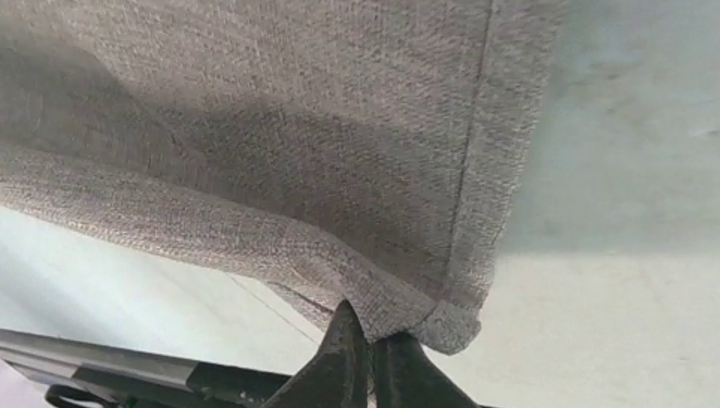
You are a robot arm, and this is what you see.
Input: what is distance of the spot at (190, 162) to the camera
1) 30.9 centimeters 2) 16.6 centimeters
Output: 2)
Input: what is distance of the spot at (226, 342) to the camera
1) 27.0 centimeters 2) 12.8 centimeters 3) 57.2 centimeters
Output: 1)
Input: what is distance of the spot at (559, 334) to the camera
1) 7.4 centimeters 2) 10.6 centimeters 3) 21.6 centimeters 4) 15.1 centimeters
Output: 4)
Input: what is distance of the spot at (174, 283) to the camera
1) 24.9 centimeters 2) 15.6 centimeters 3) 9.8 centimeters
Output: 1)
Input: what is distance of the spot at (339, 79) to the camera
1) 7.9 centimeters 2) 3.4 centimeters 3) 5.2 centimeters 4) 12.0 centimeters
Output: 4)
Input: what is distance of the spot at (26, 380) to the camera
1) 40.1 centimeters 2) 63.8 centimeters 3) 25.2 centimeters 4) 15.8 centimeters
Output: 2)
